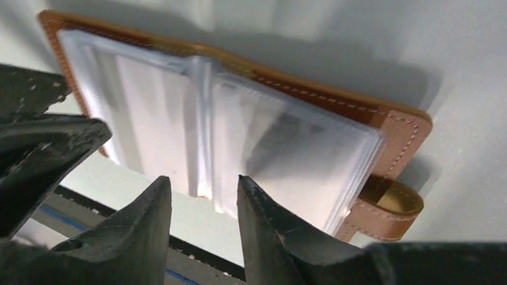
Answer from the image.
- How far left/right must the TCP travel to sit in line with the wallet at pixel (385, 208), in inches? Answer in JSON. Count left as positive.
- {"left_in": -2.7}
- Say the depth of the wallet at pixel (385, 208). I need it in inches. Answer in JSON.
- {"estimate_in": 4.9}
